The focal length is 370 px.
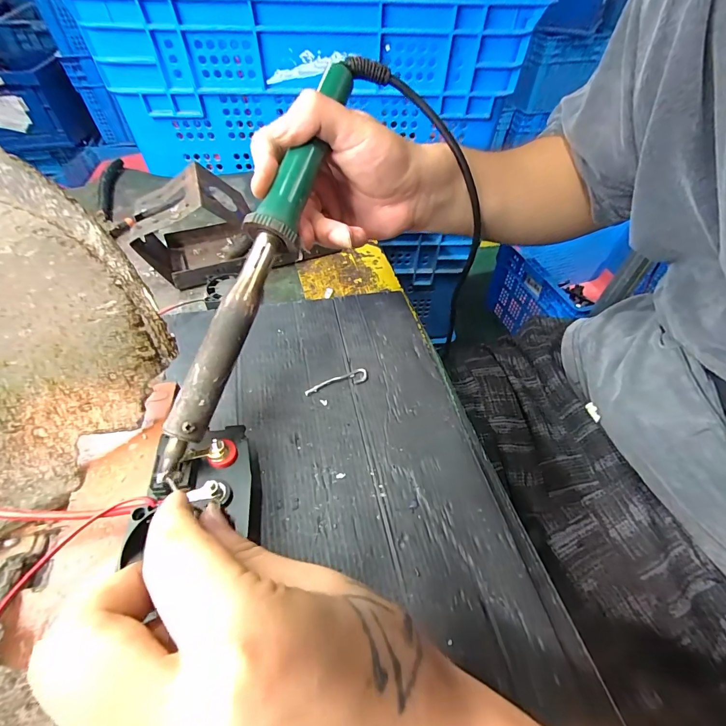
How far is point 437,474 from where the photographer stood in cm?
22.9

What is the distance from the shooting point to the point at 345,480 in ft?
0.742

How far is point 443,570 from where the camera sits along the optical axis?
195 mm

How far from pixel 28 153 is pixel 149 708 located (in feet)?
6.710

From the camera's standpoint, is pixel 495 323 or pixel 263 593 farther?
pixel 495 323

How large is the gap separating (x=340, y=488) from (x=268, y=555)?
0.082m

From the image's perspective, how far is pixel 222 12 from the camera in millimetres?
434

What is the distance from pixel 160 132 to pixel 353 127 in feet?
1.511

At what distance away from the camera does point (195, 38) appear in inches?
17.82

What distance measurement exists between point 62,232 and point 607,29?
2.435 m

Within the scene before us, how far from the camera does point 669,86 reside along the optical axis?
22.1 cm

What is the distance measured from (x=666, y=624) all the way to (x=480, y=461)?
0.652ft

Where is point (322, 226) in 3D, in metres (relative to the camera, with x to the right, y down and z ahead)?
(-0.026, -0.087, 0.236)

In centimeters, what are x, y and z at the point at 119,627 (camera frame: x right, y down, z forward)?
(-6.9, 7.5, 10.5)

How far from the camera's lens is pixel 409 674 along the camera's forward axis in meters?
0.106

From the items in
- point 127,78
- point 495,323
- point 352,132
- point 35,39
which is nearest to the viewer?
point 352,132

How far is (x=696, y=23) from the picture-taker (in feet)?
0.642

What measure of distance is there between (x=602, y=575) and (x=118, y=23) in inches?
29.74

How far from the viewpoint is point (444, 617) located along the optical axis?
182mm

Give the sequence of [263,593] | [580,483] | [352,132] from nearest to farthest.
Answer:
[263,593]
[352,132]
[580,483]

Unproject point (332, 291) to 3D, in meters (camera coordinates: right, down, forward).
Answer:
(-0.028, -0.066, 0.343)

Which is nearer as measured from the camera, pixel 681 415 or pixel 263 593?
pixel 263 593

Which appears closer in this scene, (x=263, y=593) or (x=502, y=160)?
(x=263, y=593)
